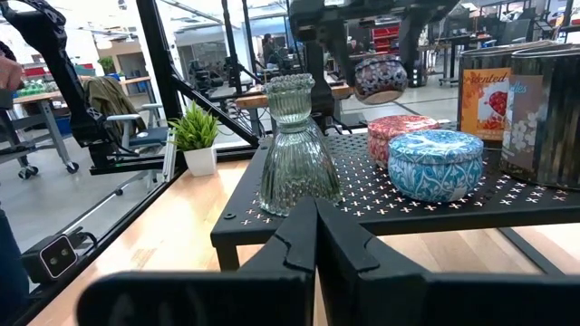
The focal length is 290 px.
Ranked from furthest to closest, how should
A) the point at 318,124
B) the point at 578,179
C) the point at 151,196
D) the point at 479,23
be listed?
the point at 479,23, the point at 318,124, the point at 151,196, the point at 578,179

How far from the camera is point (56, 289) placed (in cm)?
36.0

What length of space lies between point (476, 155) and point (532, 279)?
182mm

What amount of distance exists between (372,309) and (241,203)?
0.192 meters

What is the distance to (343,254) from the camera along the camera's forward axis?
2.68 inches

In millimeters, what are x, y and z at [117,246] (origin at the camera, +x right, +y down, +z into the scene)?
(-260, 125, 442)

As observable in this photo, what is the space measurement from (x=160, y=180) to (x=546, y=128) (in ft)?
2.242

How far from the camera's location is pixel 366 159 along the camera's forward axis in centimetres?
29.2

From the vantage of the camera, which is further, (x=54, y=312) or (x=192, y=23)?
(x=192, y=23)

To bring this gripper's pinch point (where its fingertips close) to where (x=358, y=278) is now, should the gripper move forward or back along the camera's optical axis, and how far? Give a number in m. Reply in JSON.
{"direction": "back", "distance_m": 0.049}

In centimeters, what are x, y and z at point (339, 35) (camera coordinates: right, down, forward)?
(6.1, -15.5, 35.5)

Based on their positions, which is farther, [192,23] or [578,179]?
[192,23]

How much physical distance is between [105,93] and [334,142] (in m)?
2.535

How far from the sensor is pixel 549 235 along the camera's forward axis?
348 mm

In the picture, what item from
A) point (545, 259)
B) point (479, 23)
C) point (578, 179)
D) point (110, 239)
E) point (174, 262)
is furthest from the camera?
point (479, 23)

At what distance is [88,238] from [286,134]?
1.331 ft

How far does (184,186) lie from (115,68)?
12.893 ft

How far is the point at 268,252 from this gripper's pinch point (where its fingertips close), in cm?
4.6

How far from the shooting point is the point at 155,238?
451mm

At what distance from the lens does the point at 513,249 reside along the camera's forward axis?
0.341 metres

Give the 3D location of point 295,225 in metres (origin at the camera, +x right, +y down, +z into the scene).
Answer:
(0.002, 0.017, 0.080)

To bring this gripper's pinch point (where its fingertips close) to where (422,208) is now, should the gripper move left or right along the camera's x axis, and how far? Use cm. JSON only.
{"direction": "right", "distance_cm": 7.9}

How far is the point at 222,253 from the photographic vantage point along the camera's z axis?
0.679 feet

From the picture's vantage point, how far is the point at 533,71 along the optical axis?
0.188 meters

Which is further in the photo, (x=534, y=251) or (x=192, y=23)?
(x=192, y=23)

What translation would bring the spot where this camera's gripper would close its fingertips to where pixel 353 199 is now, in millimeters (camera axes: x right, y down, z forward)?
(38, 8, 111)

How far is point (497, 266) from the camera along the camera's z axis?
1.045 feet
